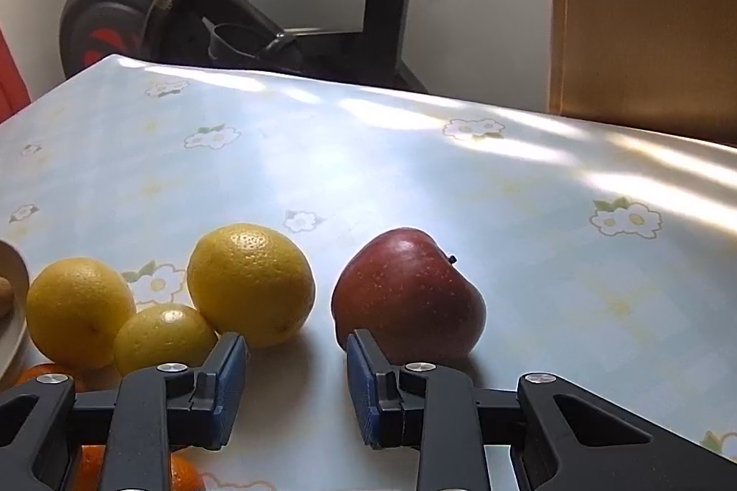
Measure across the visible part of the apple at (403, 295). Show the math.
Actual span ≈ 6.3 cm
Endpoints: (339, 276), (485, 320)
Span in the image = sqrt((485 - 339)^2 + (320 - 276)^2) = 152 px
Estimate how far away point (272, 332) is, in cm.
23.9
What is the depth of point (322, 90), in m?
0.474
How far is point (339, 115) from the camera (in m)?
0.432
